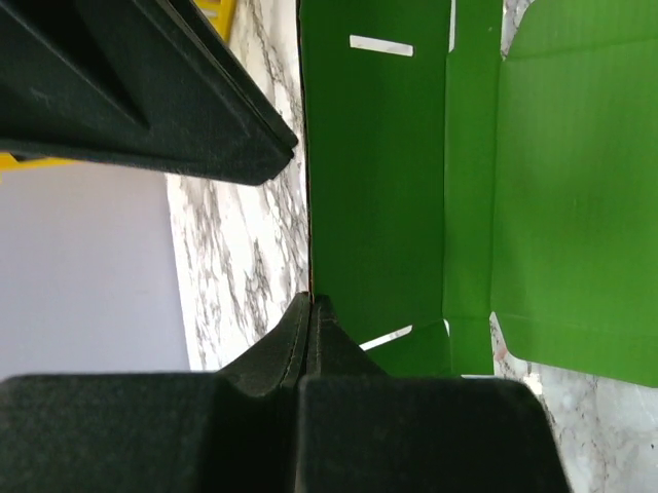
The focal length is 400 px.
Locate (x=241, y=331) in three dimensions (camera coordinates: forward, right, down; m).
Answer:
(0.516, -0.116, 0.102)

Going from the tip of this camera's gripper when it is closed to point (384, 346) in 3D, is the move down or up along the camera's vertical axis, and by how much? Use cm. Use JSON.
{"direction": "down", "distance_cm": 2.2}

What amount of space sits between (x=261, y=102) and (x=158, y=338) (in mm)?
690

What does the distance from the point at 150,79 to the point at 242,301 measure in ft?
1.40

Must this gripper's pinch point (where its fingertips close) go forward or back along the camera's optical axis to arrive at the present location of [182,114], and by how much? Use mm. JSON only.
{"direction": "back", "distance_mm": 51}

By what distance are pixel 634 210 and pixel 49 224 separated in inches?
27.79

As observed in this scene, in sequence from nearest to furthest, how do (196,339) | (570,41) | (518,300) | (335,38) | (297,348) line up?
(297,348) < (335,38) < (570,41) < (518,300) < (196,339)

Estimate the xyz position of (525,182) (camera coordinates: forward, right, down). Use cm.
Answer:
(18.3, 8.9, -3.2)

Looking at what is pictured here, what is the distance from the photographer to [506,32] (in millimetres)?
179

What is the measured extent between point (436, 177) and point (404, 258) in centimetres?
3.9

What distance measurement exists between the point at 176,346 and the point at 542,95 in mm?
702

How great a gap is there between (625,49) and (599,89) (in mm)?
15

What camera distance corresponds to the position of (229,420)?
0.138 feet

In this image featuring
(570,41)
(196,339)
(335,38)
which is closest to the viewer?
(335,38)

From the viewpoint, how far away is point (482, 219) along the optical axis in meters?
0.19

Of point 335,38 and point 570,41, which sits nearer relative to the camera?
point 335,38

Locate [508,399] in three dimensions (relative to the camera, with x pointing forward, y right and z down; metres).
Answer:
(0.032, 0.014, 0.012)

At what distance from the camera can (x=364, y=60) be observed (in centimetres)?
14.2

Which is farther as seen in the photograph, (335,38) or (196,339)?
(196,339)

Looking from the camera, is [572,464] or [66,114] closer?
[66,114]

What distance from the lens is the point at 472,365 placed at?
20.0 centimetres

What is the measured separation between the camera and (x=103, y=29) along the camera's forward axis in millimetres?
90

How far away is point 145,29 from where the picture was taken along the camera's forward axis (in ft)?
0.29

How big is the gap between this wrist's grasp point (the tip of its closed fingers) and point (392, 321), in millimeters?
43

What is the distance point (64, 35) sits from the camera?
8.8 cm

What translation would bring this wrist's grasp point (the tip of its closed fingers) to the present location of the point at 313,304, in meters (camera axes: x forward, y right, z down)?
(-0.020, 0.000, -0.002)

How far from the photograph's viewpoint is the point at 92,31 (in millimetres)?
90
